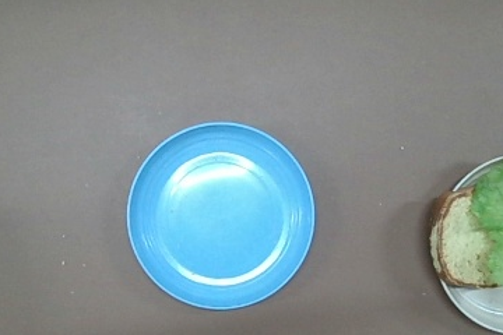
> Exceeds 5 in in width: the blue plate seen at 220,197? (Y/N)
Y.
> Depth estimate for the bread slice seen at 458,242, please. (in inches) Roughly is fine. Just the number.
22
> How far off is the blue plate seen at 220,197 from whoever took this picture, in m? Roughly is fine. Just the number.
0.59
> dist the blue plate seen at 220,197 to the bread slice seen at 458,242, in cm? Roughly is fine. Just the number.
26
